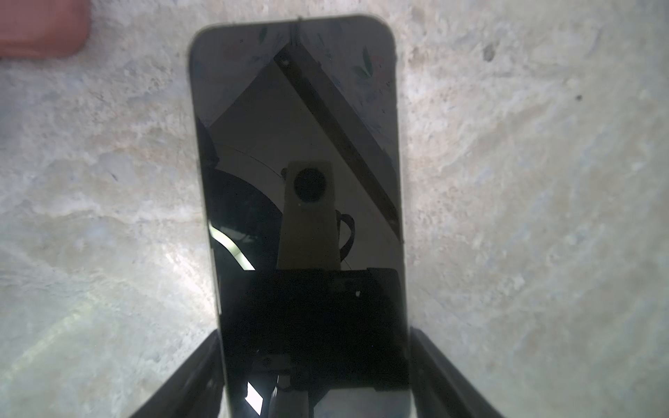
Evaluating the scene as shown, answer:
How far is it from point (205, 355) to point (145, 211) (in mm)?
56

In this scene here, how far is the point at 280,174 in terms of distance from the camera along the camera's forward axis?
0.090m

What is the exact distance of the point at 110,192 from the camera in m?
0.092

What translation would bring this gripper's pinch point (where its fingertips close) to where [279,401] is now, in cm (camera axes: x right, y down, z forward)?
(-1.4, 2.2, 0.0)

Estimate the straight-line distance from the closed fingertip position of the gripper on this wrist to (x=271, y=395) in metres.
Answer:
0.026

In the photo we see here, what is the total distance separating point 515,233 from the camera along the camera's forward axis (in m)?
0.092

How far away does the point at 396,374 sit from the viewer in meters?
0.095

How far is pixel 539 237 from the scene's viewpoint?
3.64 inches

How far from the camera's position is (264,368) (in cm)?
9.4

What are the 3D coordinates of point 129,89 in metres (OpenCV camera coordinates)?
(-0.070, -0.042, 0.088)

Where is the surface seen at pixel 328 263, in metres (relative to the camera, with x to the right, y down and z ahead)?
(0.004, 0.020, 0.091)

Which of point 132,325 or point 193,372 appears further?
point 132,325

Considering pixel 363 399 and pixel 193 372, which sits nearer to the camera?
pixel 193 372

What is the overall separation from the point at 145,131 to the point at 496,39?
13.4 centimetres

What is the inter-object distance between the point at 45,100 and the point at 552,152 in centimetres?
19.3

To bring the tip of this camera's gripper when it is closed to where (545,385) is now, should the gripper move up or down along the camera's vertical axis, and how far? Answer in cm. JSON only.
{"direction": "down", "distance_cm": 1.9}

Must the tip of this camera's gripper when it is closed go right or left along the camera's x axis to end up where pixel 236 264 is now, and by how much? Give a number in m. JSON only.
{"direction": "left", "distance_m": 0.031}

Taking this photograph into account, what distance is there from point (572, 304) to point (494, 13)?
0.110m

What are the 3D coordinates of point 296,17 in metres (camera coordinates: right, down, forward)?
(-0.007, -0.065, 0.085)

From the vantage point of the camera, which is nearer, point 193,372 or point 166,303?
point 193,372

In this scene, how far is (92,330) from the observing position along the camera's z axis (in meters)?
0.099

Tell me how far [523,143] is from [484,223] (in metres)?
0.031

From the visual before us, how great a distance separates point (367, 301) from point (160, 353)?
89mm

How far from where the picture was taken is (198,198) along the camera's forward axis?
92 millimetres

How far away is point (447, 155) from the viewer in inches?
3.52
